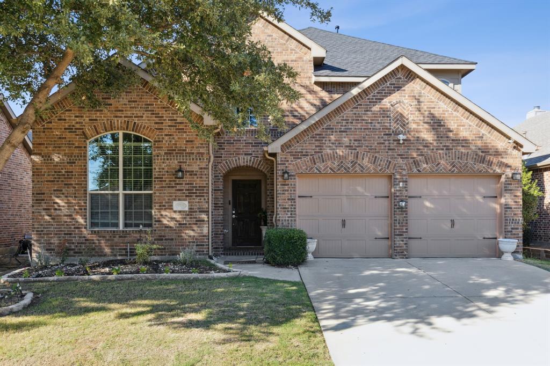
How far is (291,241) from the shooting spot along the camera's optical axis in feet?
30.2

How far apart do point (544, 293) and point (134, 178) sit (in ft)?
30.9

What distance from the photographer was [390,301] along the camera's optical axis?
239 inches

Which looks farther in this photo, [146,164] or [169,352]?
[146,164]

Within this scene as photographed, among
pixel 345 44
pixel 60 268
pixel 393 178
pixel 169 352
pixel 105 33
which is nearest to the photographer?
pixel 169 352

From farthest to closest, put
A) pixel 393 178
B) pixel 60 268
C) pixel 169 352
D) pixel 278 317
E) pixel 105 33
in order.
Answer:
1. pixel 393 178
2. pixel 60 268
3. pixel 105 33
4. pixel 278 317
5. pixel 169 352

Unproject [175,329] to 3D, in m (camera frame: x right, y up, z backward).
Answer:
(-1.33, -1.95, -4.83)

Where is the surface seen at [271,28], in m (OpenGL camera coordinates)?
(-0.12, 5.18, -12.20)

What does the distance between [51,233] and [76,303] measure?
4258mm

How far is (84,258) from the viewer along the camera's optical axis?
908 cm

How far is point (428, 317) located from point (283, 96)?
17.4 feet

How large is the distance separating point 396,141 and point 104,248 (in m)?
8.42

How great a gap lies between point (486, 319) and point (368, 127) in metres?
6.12

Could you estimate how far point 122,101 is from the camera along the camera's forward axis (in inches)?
377

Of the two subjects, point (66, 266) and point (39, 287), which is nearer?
point (39, 287)

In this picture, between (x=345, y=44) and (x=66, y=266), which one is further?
(x=345, y=44)

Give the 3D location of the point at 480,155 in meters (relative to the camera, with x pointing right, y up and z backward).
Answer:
(5.80, 0.76, -10.23)

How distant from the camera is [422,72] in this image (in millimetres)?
10117

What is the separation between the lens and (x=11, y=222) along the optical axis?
41.5 feet

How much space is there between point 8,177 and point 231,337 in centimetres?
1187

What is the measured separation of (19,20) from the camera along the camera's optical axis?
582 centimetres

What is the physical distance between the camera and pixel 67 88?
9281 millimetres

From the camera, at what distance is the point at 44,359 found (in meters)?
4.02
